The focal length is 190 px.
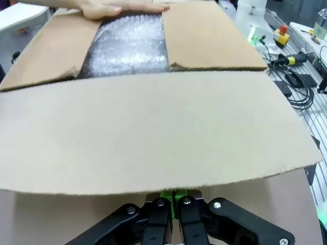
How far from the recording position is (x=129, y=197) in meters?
0.224

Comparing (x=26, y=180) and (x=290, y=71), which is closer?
(x=26, y=180)

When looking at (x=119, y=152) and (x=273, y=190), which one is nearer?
(x=119, y=152)

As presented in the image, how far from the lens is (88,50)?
0.232 metres

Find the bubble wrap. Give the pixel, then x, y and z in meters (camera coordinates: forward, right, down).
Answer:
(129, 43), at (0.241, -0.045, -0.107)

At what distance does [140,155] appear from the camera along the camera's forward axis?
4.80 inches

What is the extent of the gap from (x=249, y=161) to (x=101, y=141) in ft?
0.342

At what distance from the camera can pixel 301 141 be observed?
0.434ft

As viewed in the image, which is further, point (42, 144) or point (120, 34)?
point (120, 34)

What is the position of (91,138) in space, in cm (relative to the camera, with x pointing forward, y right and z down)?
(13.4, -5.3, 1.2)

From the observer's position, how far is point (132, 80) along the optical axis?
180mm

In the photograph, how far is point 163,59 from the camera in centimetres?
21.8

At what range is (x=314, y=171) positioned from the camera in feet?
1.201

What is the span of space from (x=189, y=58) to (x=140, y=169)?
5.66 inches

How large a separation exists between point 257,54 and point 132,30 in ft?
0.593

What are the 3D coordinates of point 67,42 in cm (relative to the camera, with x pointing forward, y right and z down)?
(24.1, -14.0, -11.7)

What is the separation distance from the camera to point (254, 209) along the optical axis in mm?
210

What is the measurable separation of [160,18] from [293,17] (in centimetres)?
379.2
